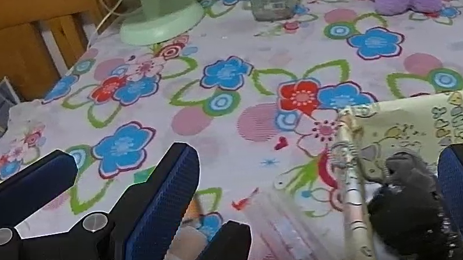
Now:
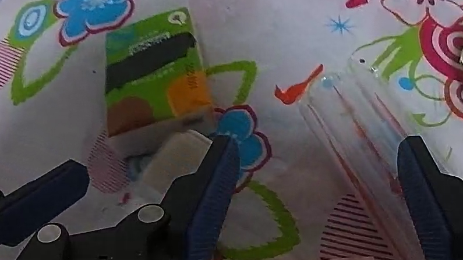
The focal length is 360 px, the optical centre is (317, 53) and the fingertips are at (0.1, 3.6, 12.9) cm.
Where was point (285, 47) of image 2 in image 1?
[237, 178]
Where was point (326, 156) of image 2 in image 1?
[256, 237]
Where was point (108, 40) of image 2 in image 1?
[134, 177]
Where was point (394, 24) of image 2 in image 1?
[303, 157]
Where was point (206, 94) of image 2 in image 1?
[195, 207]
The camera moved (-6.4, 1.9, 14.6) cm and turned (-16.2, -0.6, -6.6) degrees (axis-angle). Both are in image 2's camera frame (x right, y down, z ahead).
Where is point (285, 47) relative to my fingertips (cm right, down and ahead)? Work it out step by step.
Same point in image 1: (237, 178)
Lens distortion: too large to triangulate
Depth ≈ 20.3 cm
Right of the camera = (x - centre x) × depth / focal length = (285 - 317) × 20.3 / 360 = -1.8 cm
Down from the camera = (y - centre y) × depth / focal length = (47 - 53) × 20.3 / 360 = -0.3 cm
Offset = (right, down, depth) - fingertips = (-1.8, -0.3, 20.3) - (0.1, 3.6, 12.9) = (-1.9, -3.9, 7.4) cm
Would closing now pinch that exact spot? no
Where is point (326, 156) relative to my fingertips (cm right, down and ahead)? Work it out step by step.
Same point in image 1: (256, 237)
Lens distortion: too large to triangulate
Depth ≈ 15.8 cm
Right of the camera ≈ 0.4 cm
Down from the camera ≈ 4.7 cm
Offset = (right, down, depth) - fingertips = (0.4, 4.7, 15.8) - (0.1, 3.6, 12.9) = (0.3, 1.1, 2.9) cm
Would closing now pinch that exact spot? no
